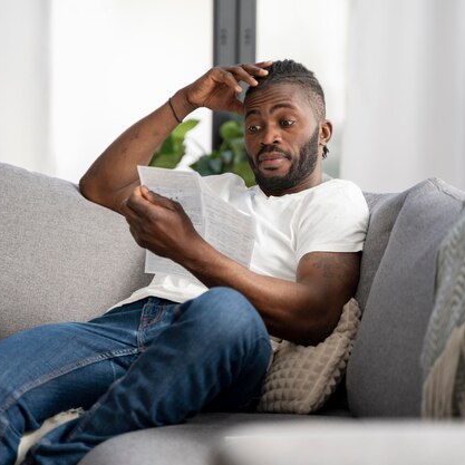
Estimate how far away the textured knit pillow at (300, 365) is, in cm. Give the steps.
Endpoints: (354, 299), (258, 411)
Actual size: about 27.4 cm
Apparent size = sqrt((354 - 258)^2 + (411 - 299)^2) = 148 px
Focal length: about 980 px
Distance from the camera = focal length * actual size / apparent size = 980 * 27.4 / 148 = 181.4 cm
